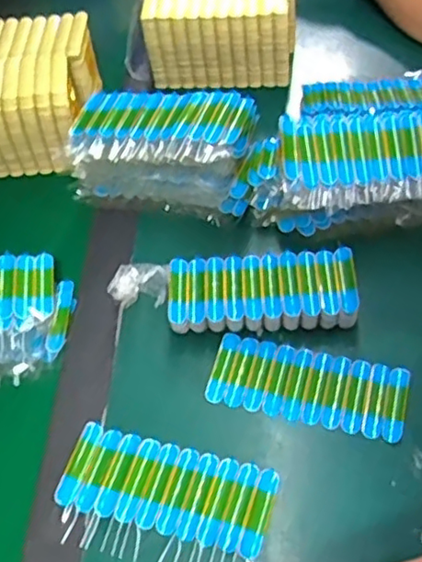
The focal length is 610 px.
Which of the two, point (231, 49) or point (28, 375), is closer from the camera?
point (28, 375)

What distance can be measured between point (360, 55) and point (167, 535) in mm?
606

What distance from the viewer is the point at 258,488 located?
17.40 inches

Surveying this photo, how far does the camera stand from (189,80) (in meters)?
0.714

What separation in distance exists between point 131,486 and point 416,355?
24.7 cm

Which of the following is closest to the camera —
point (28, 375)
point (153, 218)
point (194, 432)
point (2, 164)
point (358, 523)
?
point (358, 523)

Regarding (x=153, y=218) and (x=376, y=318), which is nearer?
(x=376, y=318)

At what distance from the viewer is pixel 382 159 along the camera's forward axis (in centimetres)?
52.7

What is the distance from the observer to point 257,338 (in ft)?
1.692

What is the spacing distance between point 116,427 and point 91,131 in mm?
273

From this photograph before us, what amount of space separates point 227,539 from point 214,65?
1.642ft

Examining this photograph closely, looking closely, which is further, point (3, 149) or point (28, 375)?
point (3, 149)

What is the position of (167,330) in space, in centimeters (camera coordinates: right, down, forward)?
(-3.6, 4.2, 52.5)

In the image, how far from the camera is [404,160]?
52.0cm

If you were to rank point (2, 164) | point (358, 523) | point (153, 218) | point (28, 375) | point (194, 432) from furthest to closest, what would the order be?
point (2, 164) → point (153, 218) → point (28, 375) → point (194, 432) → point (358, 523)

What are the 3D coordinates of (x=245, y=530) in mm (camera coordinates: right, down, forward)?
(25, 174, 424)

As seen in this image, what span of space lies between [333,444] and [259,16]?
1.459 ft

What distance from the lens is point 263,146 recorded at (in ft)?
1.983

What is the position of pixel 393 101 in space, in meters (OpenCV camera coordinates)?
(0.198, -0.194, 0.655)

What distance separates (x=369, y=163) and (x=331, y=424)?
0.744 ft

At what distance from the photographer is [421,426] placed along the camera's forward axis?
45.6 cm

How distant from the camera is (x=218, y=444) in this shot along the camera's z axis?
466 mm

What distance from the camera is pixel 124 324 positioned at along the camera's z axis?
53.6 cm
